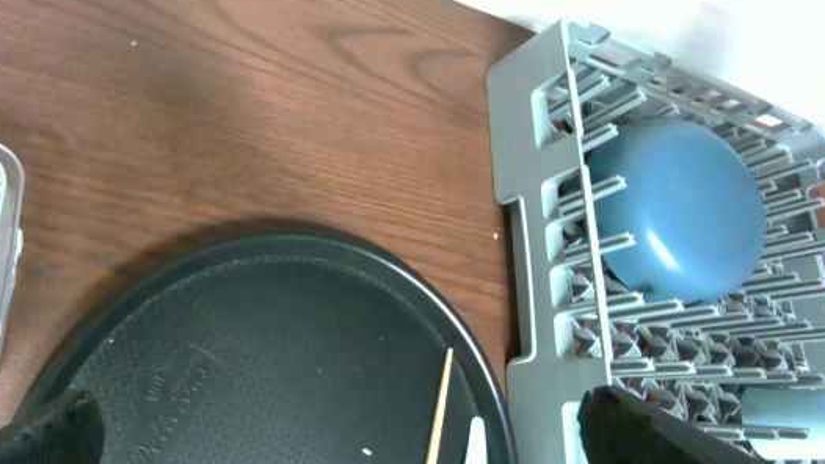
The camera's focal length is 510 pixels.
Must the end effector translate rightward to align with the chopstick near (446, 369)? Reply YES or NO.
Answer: YES
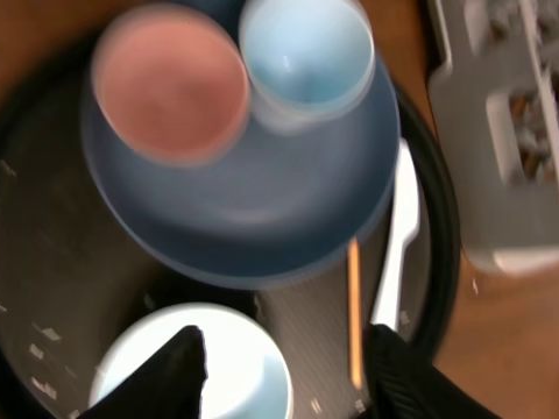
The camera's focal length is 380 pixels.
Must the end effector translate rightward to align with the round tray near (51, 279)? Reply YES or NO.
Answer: NO
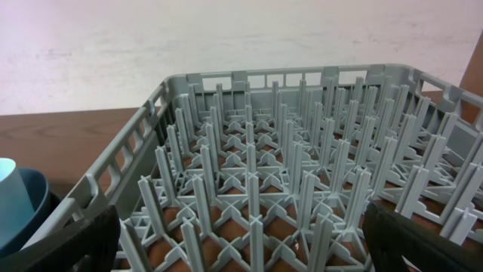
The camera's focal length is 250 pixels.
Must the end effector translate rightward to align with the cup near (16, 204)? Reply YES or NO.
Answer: NO
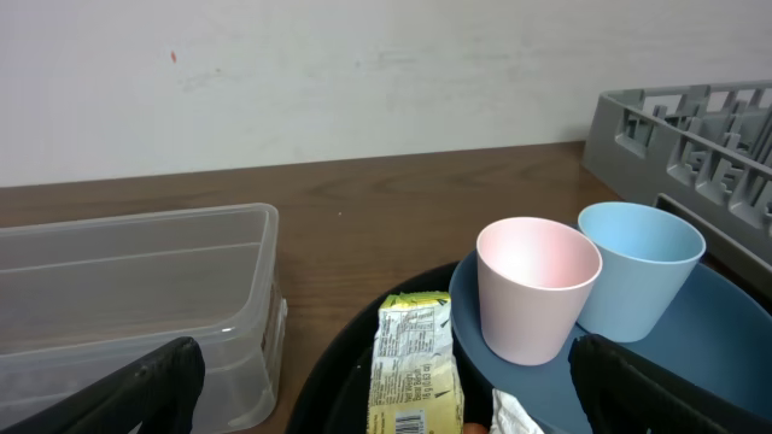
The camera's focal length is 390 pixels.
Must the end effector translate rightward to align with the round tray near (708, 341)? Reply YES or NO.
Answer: YES
